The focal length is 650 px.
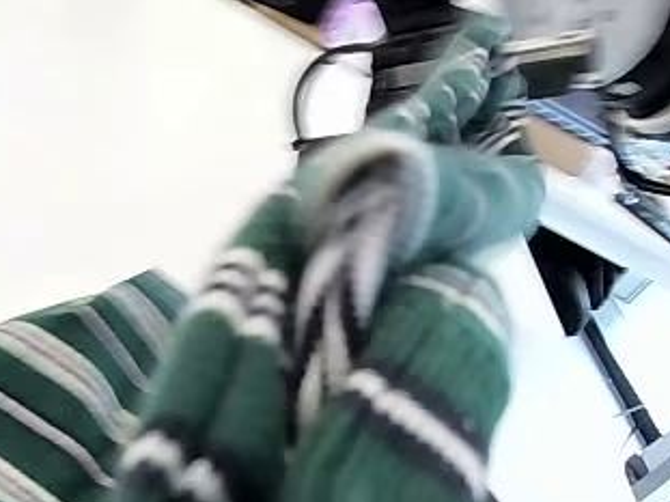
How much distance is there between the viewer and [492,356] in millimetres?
71

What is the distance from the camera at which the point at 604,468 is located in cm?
34.3

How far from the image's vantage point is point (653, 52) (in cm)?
41.3

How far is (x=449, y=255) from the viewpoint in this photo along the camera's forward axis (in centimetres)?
7.7

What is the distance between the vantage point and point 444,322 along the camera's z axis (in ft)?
0.227

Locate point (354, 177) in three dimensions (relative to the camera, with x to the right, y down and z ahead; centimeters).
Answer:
(0.2, -0.8, 7.2)

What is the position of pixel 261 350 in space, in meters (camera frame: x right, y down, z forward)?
(-0.007, 0.010, 0.065)

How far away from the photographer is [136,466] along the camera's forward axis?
6.2 cm

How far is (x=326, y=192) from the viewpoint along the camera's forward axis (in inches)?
2.81

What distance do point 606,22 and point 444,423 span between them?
1.203ft

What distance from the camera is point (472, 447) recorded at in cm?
6.7

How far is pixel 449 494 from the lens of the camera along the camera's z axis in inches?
2.55

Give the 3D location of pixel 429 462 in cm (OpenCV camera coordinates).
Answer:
(0.9, 2.1, 6.5)

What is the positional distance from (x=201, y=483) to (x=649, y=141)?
0.451 metres
